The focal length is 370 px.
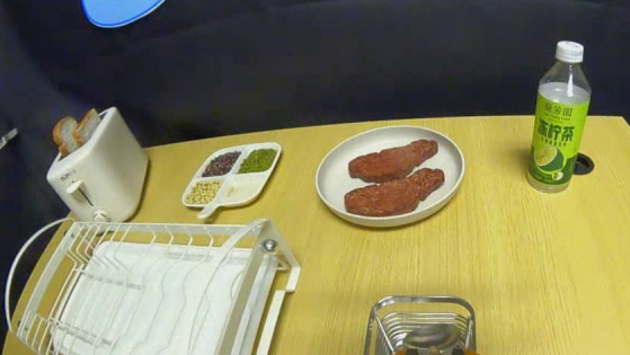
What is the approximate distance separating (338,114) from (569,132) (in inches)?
19.15

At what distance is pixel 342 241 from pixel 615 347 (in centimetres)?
32.6

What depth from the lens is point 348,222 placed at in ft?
1.487

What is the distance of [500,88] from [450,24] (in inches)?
7.33

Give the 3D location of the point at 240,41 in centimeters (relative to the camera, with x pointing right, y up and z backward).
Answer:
(-16.2, 29.7, -66.8)

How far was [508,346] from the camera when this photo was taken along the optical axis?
0.262 m

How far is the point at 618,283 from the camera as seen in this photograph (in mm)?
262

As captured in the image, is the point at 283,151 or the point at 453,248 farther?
the point at 283,151

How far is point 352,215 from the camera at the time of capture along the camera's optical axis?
1.400 feet

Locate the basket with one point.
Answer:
[419, 325]

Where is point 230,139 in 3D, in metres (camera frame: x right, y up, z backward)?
(-0.174, 0.088, -0.732)

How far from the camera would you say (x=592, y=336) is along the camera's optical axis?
0.234 meters

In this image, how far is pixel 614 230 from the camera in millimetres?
312

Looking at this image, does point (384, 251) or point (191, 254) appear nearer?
point (384, 251)

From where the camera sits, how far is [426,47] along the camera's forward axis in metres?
0.618

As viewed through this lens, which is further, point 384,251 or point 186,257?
point 186,257

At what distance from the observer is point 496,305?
0.301 meters

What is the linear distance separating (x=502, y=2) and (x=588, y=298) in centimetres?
56.8
